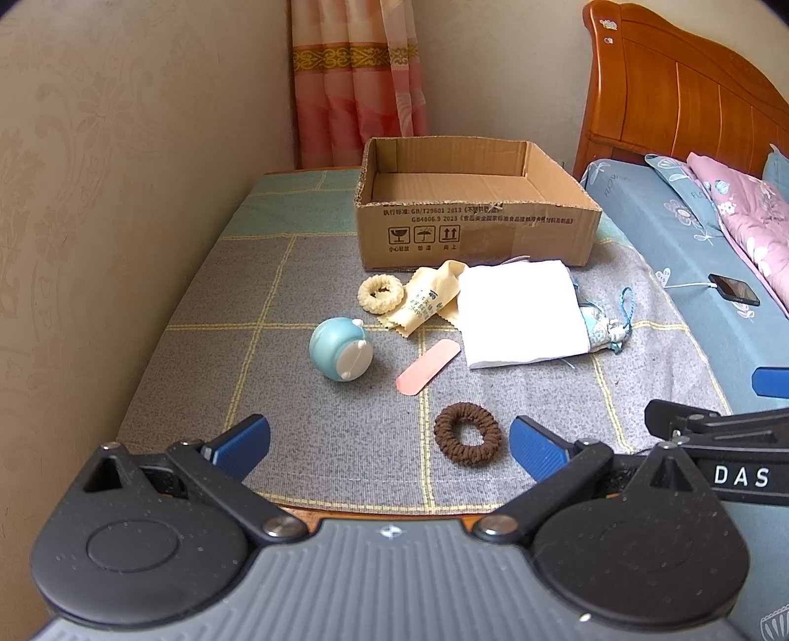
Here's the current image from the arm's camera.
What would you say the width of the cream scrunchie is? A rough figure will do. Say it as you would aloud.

four centimetres

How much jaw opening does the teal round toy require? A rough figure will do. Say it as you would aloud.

four centimetres

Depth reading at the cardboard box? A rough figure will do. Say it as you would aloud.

thirty-three centimetres

